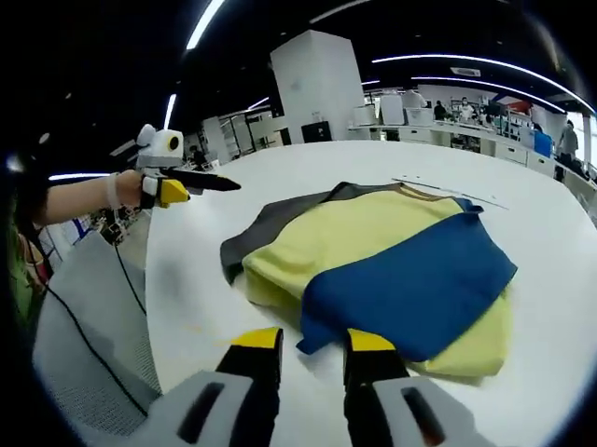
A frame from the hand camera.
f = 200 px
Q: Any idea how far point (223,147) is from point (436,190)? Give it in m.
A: 6.283
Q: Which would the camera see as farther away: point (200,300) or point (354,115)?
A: point (354,115)
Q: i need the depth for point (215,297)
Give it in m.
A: 0.228
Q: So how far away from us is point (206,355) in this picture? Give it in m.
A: 0.156
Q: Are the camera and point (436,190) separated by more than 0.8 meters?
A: No.
